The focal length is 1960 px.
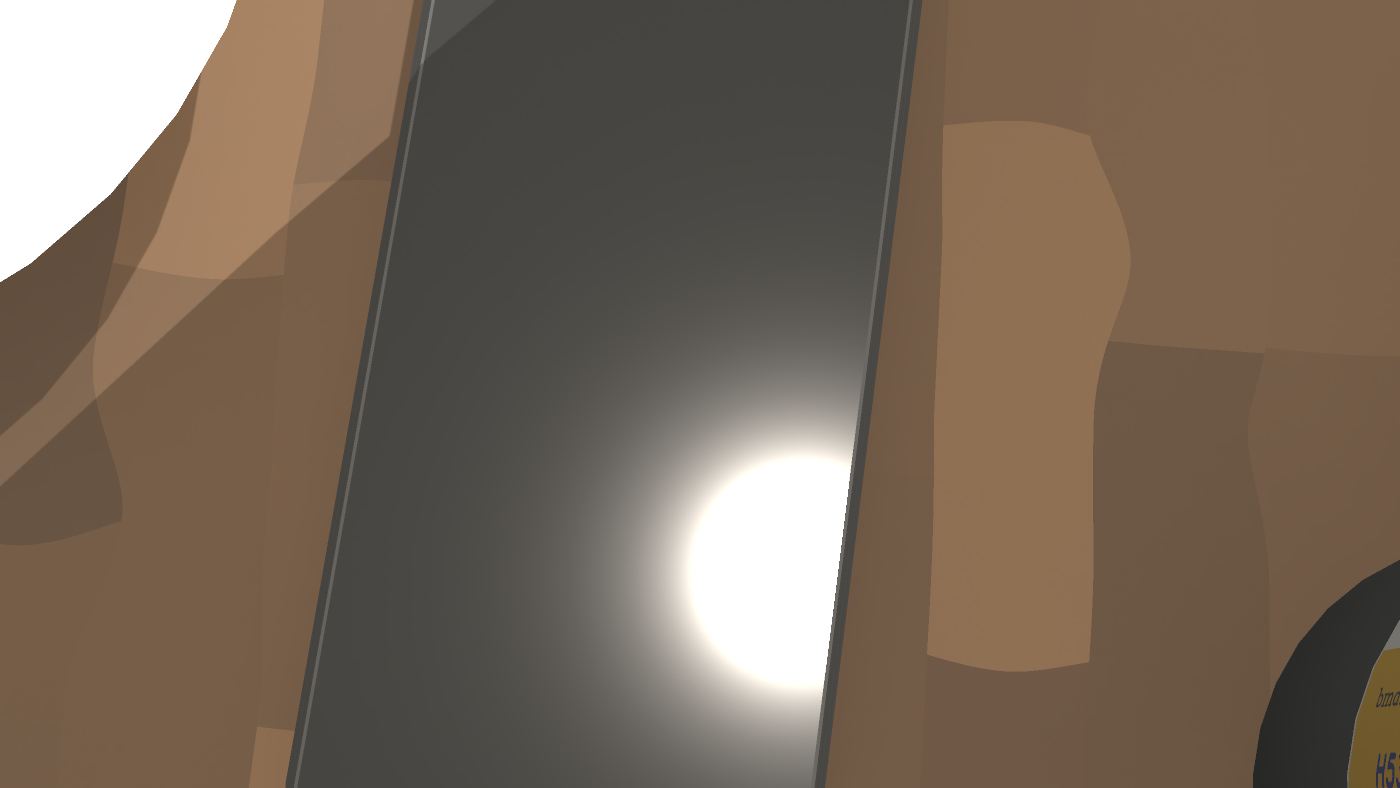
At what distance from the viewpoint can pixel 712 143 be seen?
0.28 meters

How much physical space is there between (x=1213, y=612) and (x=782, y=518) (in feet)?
0.21

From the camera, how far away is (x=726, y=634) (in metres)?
0.27

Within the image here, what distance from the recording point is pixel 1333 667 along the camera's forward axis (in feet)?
0.83

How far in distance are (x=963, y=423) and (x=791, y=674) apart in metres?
0.04

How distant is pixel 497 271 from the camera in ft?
0.91

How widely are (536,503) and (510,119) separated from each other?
0.183 feet

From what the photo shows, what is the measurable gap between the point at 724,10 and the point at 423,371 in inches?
2.69

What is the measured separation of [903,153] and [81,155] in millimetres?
115

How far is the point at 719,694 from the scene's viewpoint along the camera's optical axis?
26.6 centimetres

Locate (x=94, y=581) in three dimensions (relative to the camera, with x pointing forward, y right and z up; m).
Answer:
(0.277, -0.086, -0.027)

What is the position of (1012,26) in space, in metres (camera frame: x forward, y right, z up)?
(0.294, 0.047, 0.055)

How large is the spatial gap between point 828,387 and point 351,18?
0.300 feet

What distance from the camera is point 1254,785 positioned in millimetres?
272

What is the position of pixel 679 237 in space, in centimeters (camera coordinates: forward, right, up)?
(27.8, -0.3, 2.2)

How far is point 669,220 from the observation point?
0.915 feet

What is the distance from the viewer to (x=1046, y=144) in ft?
0.95

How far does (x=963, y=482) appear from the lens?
28.0 centimetres
